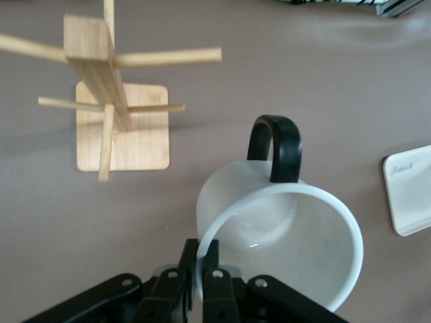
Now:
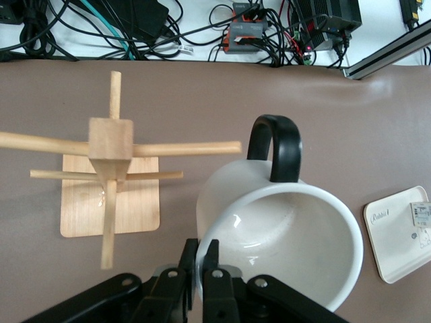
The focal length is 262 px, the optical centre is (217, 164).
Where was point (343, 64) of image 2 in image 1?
[376, 1]
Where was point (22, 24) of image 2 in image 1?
out of view
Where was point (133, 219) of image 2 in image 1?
[144, 157]
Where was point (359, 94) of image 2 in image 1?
[393, 35]
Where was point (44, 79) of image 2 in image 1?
[54, 17]
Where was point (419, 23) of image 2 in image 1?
out of view
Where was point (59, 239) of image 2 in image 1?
[77, 173]
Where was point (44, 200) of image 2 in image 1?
[61, 136]
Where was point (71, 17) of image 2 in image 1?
out of view
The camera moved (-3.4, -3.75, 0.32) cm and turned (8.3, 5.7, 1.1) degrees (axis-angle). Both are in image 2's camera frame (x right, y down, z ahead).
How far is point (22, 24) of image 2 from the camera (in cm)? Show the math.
Same point in image 1: out of view, so can't triangulate
Depth by eye ≈ 45.7 cm
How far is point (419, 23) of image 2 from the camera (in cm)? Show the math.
Same point in image 1: out of view, so can't triangulate
Depth by eye ≈ 101.4 cm
